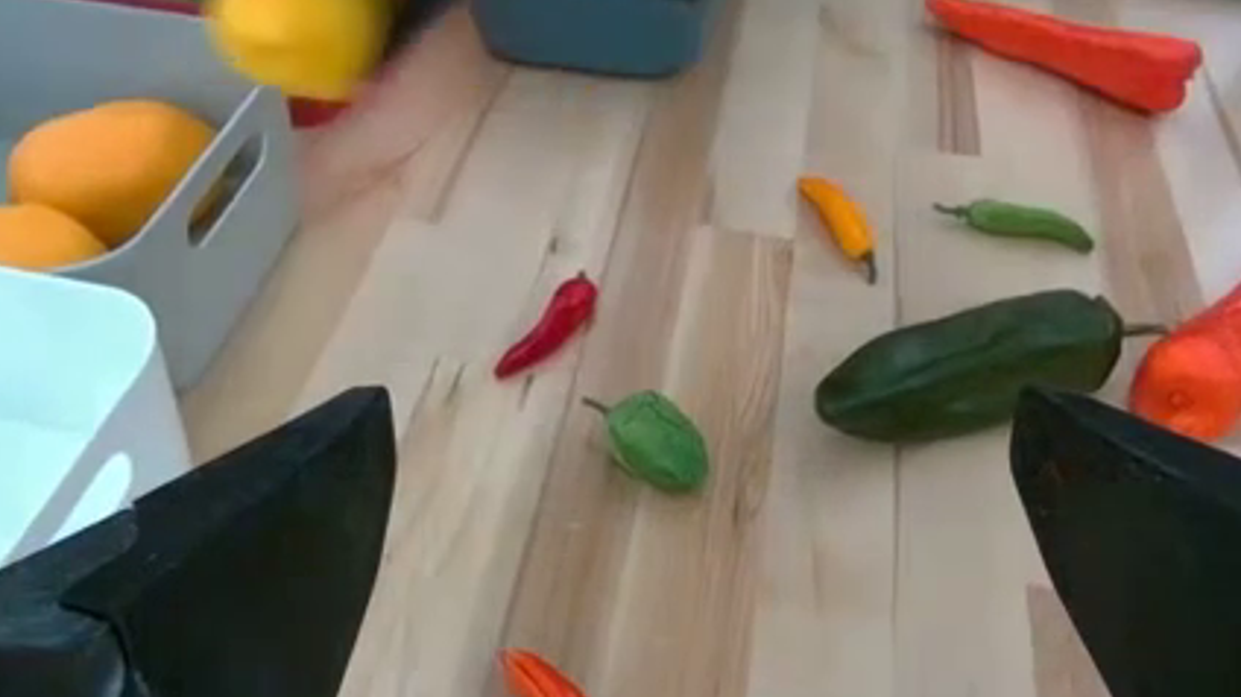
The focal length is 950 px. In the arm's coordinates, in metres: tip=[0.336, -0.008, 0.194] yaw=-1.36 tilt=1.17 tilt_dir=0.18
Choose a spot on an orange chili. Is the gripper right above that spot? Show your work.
Orange chili: pixel (841, 221)
Where the gripper would land: below the image
Gap right in the image ~ 0.099 m
Gap up in the image ~ 0.251 m
Image right, in the arm's axes = (cos(yaw), sin(yaw)) = (cos(-1.36), sin(-1.36)) = (0.209, -0.978)
Image up, in the arm's axes = (-sin(yaw), cos(yaw)) = (0.978, 0.209)
Move = gap right * image right + gap up * image up = 0.099 * (0.209, -0.978) + 0.251 * (0.978, 0.209) = (0.266, -0.044) m
Target = tip + move = (0.336, -0.008) + (0.266, -0.044) = (0.602, -0.052) m
Distance to move = sqrt(0.266**2 + (-0.044)**2) = 0.270 m
Lined up (within 0.02 m)? 0.270 >= 0.02, so no
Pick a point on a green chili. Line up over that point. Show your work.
Green chili: pixel (1017, 224)
Where the gripper would land: below the image
Gap right in the image ~ 0.180 m
Gap up in the image ~ 0.256 m
Image right, in the arm's axes = (cos(yaw), sin(yaw)) = (cos(-1.36), sin(-1.36)) = (0.209, -0.978)
Image up, in the arm's axes = (-sin(yaw), cos(yaw)) = (0.978, 0.209)
Move = gap right * image right + gap up * image up = 0.180 * (0.209, -0.978) + 0.256 * (0.978, 0.209) = (0.288, -0.123) m
Target = tip + move = (0.336, -0.008) + (0.288, -0.123) = (0.624, -0.131) m
Distance to move = sqrt(0.288**2 + (-0.123)**2) = 0.313 m
Lined up already (within 0.02 m)? 0.313 >= 0.02, so no
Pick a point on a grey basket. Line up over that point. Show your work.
Grey basket: pixel (218, 279)
Where the gripper would land: below the image
Gap right in the image ~ -0.149 m
Gap up in the image ~ 0.187 m
Image right, in the arm's axes = (cos(yaw), sin(yaw)) = (cos(-1.36), sin(-1.36)) = (0.209, -0.978)
Image up, in the arm's axes = (-sin(yaw), cos(yaw)) = (0.978, 0.209)
Move = gap right * image right + gap up * image up = -0.149 * (0.209, -0.978) + 0.187 * (0.978, 0.209) = (0.152, 0.185) m
Target = tip + move = (0.336, -0.008) + (0.152, 0.185) = (0.488, 0.177) m
Distance to move = sqrt(0.152**2 + 0.185**2) = 0.239 m
Lined up already (within 0.02 m)? 0.239 >= 0.02, so no
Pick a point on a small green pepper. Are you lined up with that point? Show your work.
Small green pepper: pixel (657, 440)
Where the gripper would land: below the image
Gap right in the image ~ 0.014 m
Gap up in the image ~ 0.128 m
Image right, in the arm's axes = (cos(yaw), sin(yaw)) = (cos(-1.36), sin(-1.36)) = (0.209, -0.978)
Image up, in the arm's axes = (-sin(yaw), cos(yaw)) = (0.978, 0.209)
Move = gap right * image right + gap up * image up = 0.014 * (0.209, -0.978) + 0.128 * (0.978, 0.209) = (0.128, 0.013) m
Target = tip + move = (0.336, -0.008) + (0.128, 0.013) = (0.464, 0.005) m
Distance to move = sqrt(0.128**2 + 0.013**2) = 0.129 m
Lined up (within 0.02 m)? 0.129 >= 0.02, so no
